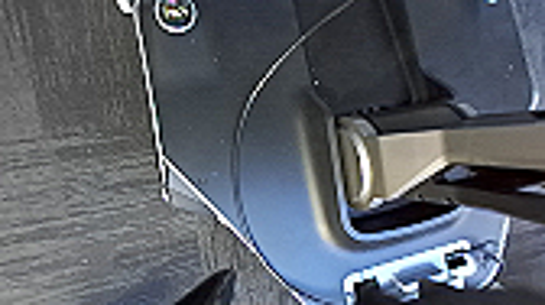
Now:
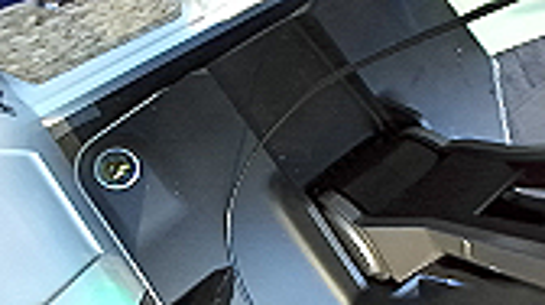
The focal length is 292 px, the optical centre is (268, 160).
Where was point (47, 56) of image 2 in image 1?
out of view
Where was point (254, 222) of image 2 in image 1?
[271, 118]
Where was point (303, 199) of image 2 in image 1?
[325, 113]
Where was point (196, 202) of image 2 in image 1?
[228, 76]
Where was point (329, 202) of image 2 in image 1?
[351, 122]
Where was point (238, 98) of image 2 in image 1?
[300, 17]
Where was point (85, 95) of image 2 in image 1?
out of view
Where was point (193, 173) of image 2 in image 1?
[237, 51]
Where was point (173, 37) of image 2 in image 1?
out of view
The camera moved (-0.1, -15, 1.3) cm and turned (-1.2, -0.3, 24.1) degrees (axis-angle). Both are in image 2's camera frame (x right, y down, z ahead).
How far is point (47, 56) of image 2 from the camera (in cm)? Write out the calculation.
Same point in image 1: out of view, so can't triangulate
Depth by eye: about 46.1 cm
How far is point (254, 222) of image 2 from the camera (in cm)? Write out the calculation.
Same point in image 1: (271, 118)
Lens distortion: small
With the camera's turn undone = (271, 118) rotated by (1.2, 0.3, -24.1) degrees = (254, 114)
Parallax in y = 114 - 222 = -108 px
Pixels from centre = 114 - 160 = -46 px
Depth = (focal length * move down - pixels from centre * move ahead) / parallax = (292 * (-15) - (-46) * 1.3) / (-108) = (-4380 - (-59.8)) / (-108) = -4320.2 / (-108) = 40.0 cm
